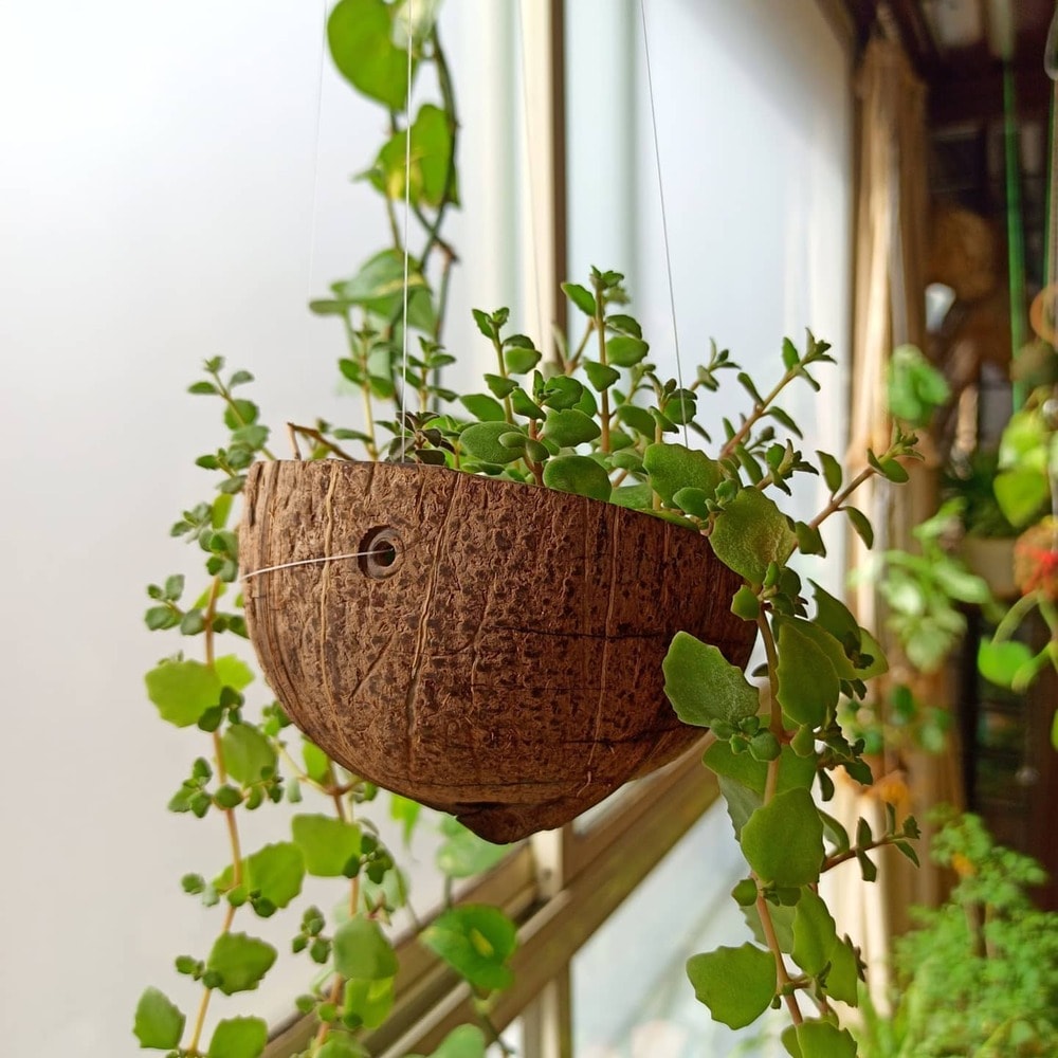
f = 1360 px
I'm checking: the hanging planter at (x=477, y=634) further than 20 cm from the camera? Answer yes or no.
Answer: Yes
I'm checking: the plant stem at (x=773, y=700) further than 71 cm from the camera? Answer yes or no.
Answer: No
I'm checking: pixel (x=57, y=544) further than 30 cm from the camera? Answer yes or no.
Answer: Yes
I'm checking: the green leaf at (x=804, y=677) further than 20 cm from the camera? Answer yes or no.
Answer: Yes
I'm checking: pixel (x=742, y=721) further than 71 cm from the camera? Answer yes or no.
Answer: No
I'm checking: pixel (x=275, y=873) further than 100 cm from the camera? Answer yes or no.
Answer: No
